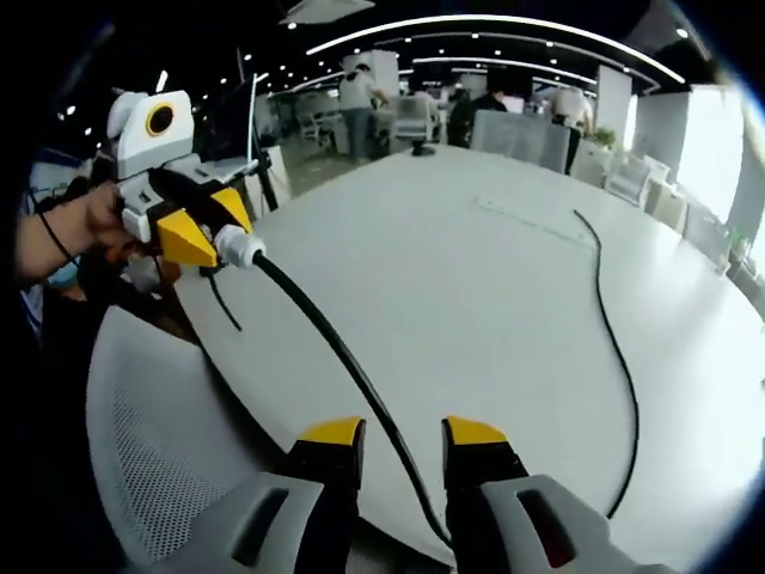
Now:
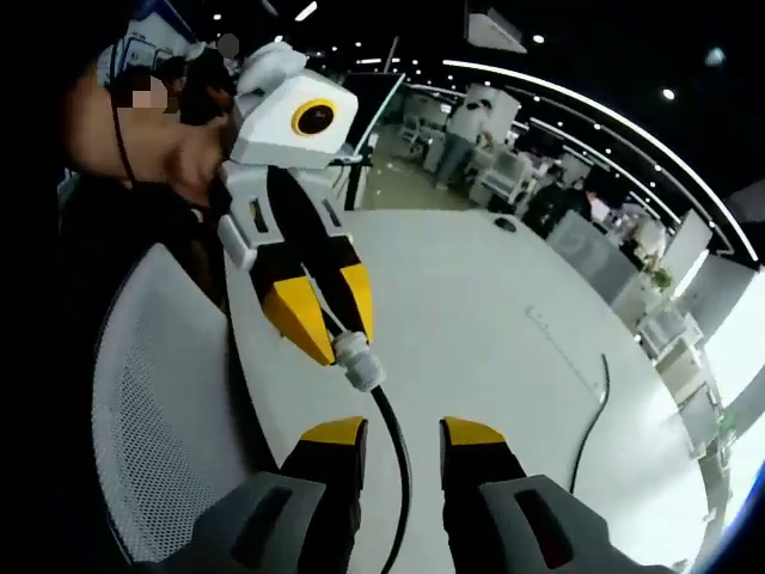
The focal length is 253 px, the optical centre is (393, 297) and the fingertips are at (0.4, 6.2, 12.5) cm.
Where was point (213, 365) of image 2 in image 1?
[202, 392]
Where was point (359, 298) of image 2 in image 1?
[230, 206]
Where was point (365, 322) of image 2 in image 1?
[239, 219]
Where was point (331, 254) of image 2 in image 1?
[203, 193]
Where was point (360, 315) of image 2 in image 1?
[234, 216]
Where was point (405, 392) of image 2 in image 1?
[377, 336]
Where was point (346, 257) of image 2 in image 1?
[215, 189]
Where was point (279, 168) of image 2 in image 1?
[155, 168]
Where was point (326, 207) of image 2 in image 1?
[197, 171]
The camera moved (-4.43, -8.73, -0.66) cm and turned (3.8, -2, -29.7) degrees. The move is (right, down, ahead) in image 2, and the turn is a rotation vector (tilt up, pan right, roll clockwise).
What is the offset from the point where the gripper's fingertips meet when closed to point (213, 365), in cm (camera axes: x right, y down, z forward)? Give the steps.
Same point in image 1: (202, 392)
Lens distortion: too large to triangulate
Depth ≈ 24.8 cm
Right of the camera ≈ -22.4 cm
Down from the camera ≈ 8.4 cm
Offset = (right, down, depth) - fingertips = (-22.4, 8.4, 24.8) - (0.4, 6.2, 12.5) = (-22.8, 2.2, 12.3) cm
Between the fingers? no
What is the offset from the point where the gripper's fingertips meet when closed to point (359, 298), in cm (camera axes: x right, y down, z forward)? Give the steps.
Same point in image 1: (230, 206)
Lens distortion: too large to triangulate
Depth ≈ 14.1 cm
Right of the camera = (x - centre x) * depth / focal length = (359 - 393) * 14.1 / 253 = -1.9 cm
Down from the camera = (y - centre y) * depth / focal length = (298 - 297) * 14.1 / 253 = 0.1 cm
Offset = (right, down, depth) - fingertips = (-1.9, 0.1, 14.1) - (0.4, 6.2, 12.5) = (-2.3, -6.1, 1.6) cm
Between the fingers? no
